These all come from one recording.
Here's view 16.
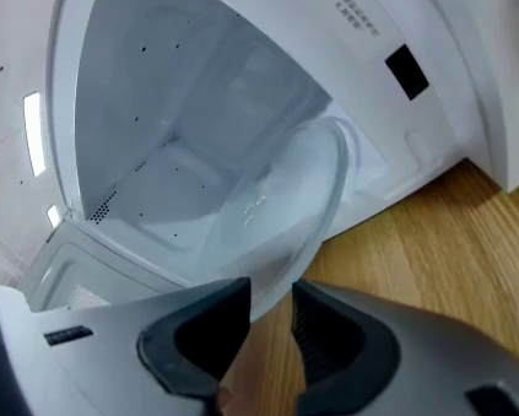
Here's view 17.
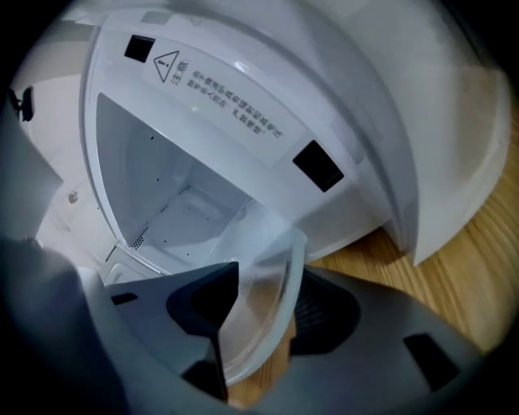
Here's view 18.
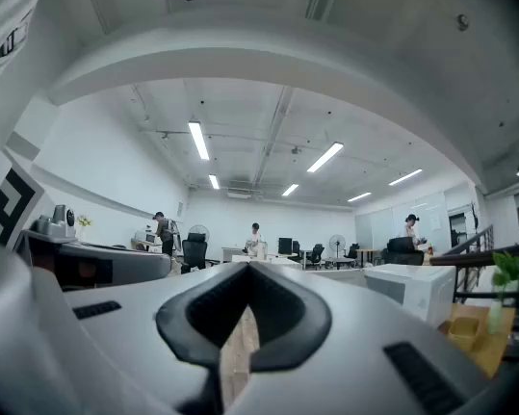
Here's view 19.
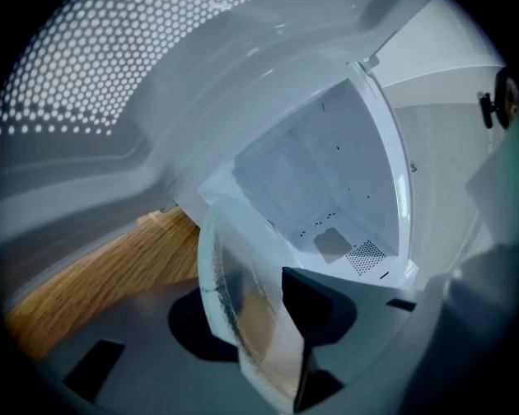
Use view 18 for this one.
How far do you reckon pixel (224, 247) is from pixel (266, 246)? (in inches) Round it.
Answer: They're about 90 inches apart.
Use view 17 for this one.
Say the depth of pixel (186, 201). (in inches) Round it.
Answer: It's 13 inches away.
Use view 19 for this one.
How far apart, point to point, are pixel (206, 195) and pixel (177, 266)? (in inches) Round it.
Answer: It's about 3 inches.
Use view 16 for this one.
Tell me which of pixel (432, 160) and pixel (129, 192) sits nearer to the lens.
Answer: The closer one is pixel (432, 160).
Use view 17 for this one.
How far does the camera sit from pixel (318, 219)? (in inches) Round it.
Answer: About 3 inches from the camera.
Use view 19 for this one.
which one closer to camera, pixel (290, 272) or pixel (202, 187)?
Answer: The closer one is pixel (290, 272).
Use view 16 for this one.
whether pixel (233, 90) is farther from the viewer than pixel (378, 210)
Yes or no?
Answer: yes
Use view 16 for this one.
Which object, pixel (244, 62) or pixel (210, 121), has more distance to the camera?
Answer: Pixel (210, 121) is more distant.
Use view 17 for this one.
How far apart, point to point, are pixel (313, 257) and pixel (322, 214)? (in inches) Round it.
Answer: roughly 2 inches
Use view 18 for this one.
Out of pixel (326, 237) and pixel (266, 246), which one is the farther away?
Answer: The farther one is pixel (326, 237).
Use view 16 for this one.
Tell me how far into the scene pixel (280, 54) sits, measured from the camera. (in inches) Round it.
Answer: 9 inches.
